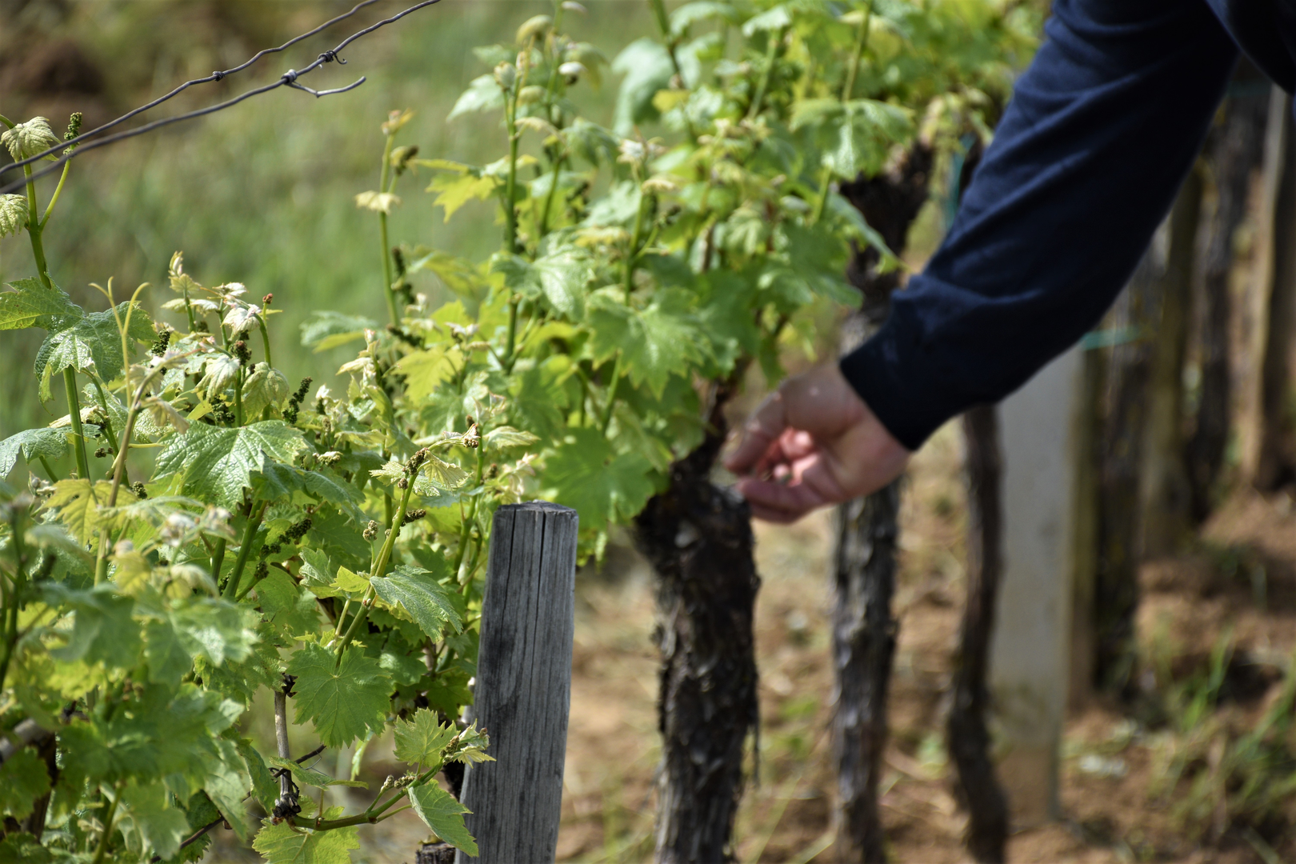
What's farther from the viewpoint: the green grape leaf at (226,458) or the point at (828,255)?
The point at (828,255).
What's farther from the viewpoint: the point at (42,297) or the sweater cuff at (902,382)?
The sweater cuff at (902,382).
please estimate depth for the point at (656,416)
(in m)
1.138 m.
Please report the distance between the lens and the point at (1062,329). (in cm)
125.8 cm.
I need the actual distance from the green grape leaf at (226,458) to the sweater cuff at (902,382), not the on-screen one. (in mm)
639 mm.
